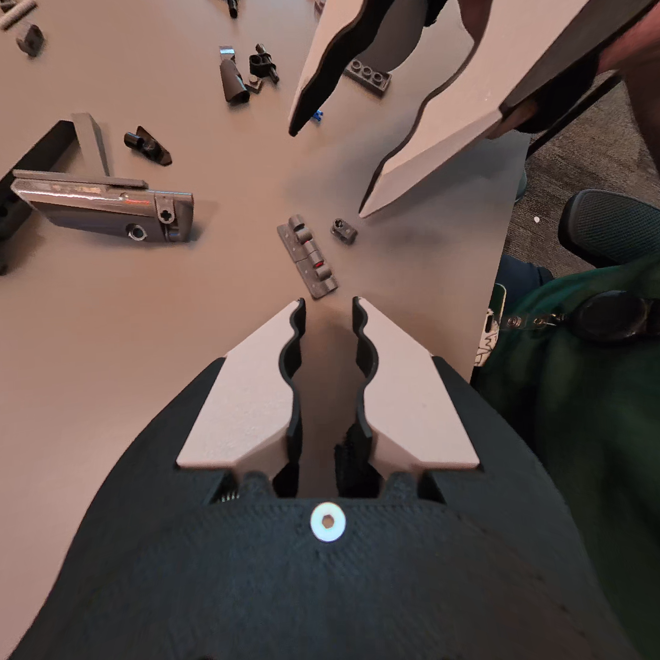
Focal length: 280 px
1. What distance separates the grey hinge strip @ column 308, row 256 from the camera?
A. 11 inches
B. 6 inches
B
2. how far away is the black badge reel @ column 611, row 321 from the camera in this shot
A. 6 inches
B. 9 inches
A
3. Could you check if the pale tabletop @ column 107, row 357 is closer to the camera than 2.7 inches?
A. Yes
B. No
B
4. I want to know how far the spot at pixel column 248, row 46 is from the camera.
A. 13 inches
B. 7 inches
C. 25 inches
B
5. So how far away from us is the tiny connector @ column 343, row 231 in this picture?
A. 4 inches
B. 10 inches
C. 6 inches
C
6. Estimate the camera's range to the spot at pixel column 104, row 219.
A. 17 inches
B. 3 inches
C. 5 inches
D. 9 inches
C
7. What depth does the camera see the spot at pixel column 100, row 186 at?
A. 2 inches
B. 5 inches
B
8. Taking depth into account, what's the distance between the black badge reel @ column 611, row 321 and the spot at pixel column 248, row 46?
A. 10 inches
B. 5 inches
A
